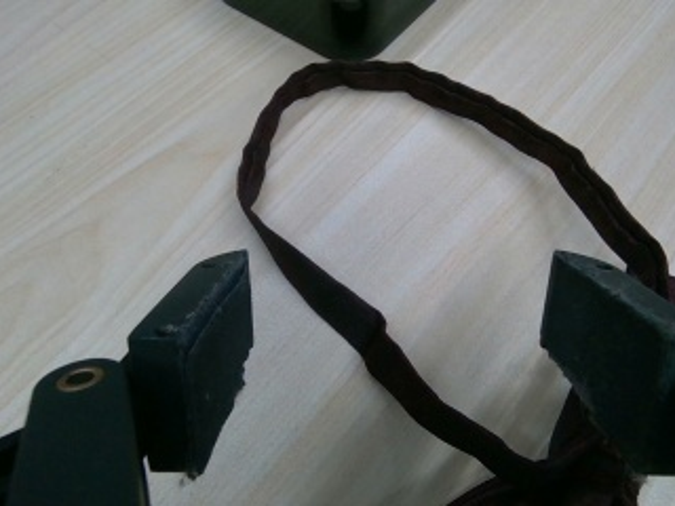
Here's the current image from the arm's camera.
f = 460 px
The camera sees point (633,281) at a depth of 83 mm.
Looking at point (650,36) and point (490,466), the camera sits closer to point (490,466).
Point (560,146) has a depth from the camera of 164 mm.
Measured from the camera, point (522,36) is 199 mm away.
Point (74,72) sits 209 mm from the camera.
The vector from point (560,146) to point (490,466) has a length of 113 mm.
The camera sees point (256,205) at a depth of 172 mm.
